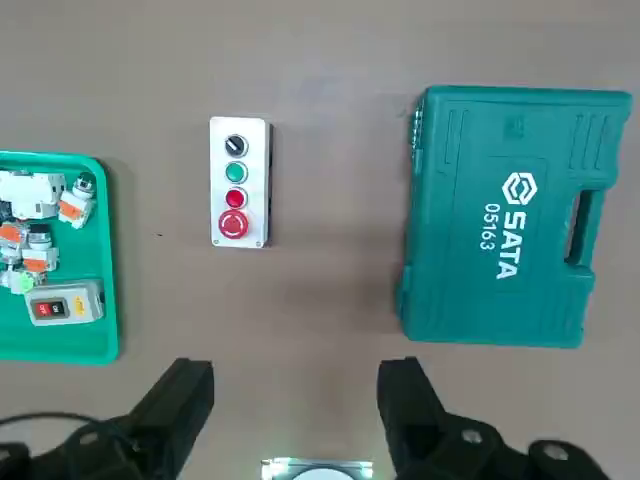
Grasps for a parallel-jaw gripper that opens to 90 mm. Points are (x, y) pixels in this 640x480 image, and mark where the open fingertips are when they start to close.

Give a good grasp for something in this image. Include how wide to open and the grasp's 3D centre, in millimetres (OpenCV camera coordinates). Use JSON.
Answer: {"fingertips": [[208, 181], [274, 185]], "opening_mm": 90, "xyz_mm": [-110, -82, 524]}

